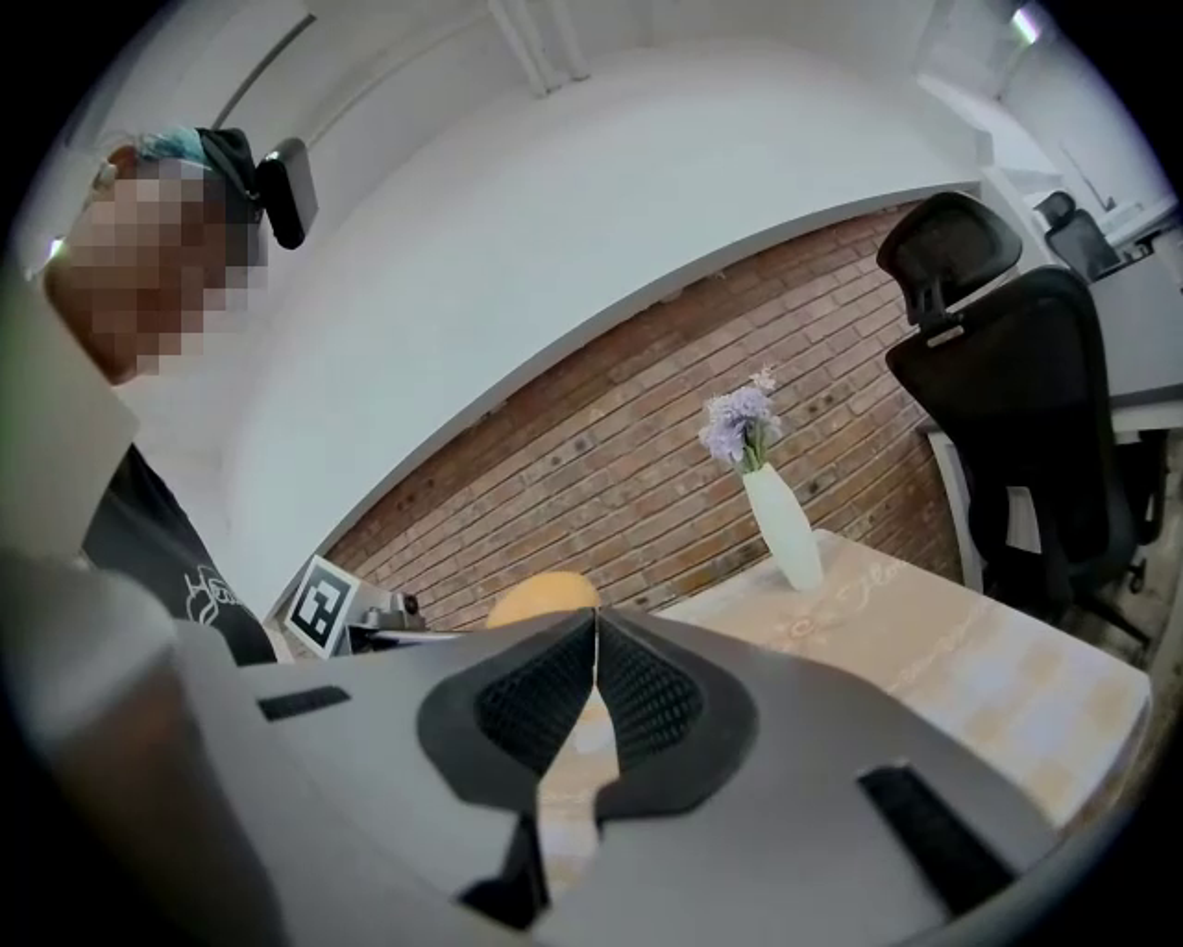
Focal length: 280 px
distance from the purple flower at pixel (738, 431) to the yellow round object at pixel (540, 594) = 337 mm
